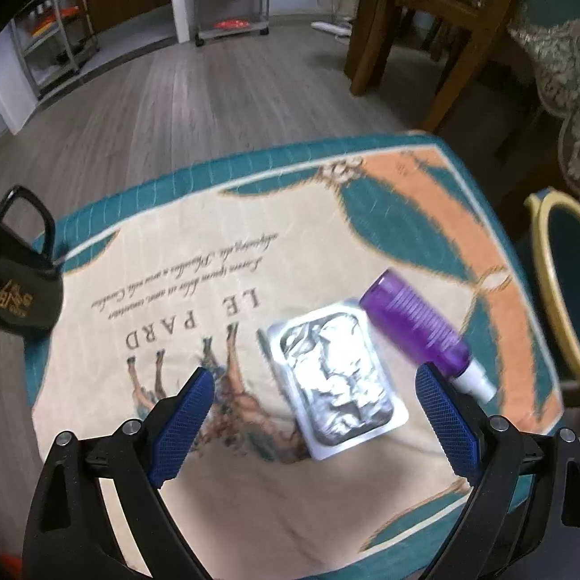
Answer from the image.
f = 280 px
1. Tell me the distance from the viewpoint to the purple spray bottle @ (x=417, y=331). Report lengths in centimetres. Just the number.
16.9
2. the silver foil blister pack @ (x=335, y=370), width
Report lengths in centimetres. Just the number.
7.0
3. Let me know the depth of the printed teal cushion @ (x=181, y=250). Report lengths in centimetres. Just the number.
19.8
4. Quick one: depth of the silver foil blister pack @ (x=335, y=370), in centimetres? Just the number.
17.9
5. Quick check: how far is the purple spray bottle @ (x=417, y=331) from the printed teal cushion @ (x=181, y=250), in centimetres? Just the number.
18.5
